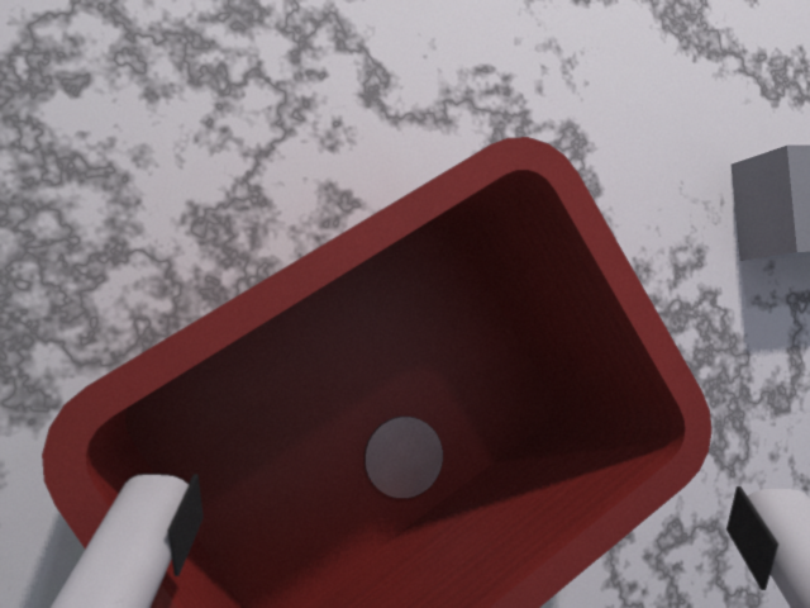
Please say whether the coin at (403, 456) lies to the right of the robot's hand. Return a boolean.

false

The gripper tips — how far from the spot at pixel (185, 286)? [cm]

approx 10.5 cm

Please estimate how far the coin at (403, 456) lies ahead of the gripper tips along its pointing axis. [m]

The coin at (403, 456): 0.065 m.

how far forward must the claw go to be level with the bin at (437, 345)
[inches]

About 3.3 in, forward only.

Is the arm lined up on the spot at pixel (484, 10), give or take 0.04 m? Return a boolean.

false

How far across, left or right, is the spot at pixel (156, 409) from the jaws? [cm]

About 7.8 cm to the left, I think.

